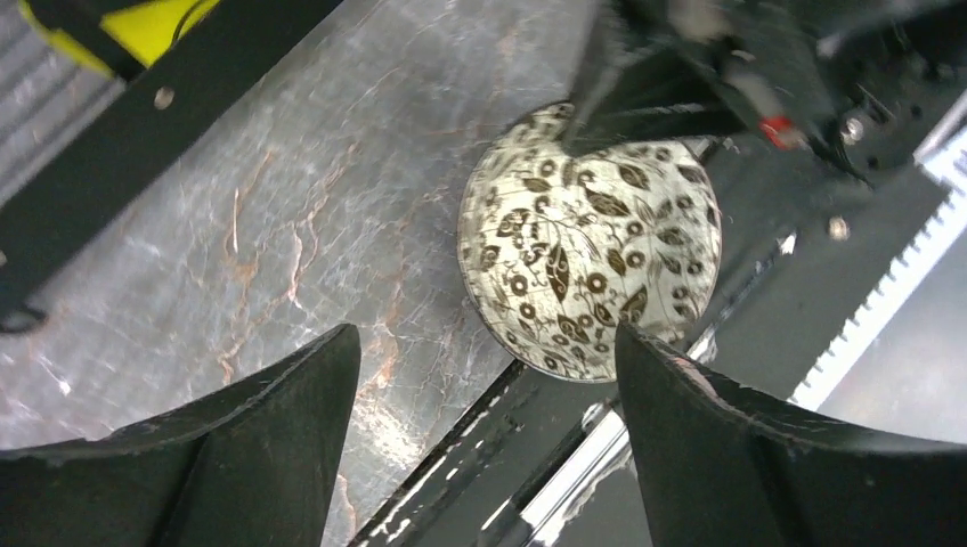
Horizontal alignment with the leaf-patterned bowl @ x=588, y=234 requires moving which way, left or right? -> right
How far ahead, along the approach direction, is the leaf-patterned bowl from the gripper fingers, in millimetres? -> 94
